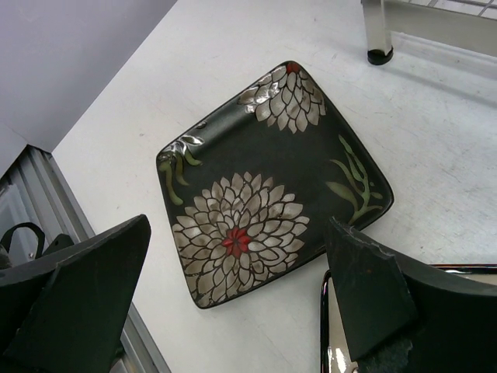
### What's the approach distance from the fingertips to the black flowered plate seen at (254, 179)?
121 mm.

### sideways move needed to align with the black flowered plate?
Right 11 mm.

